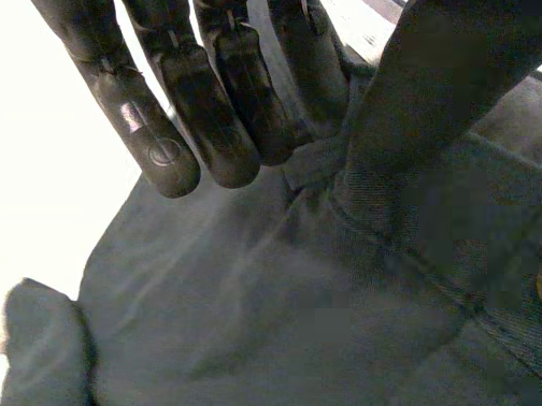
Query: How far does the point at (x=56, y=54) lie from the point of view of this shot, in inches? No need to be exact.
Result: 17 in
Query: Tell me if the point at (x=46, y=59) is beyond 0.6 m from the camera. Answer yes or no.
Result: No
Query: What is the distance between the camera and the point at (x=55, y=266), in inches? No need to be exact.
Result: 18 in
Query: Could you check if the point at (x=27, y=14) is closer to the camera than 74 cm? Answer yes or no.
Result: Yes
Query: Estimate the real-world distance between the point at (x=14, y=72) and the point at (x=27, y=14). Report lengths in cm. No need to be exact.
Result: 6 cm
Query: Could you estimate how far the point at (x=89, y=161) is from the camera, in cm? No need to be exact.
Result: 46 cm
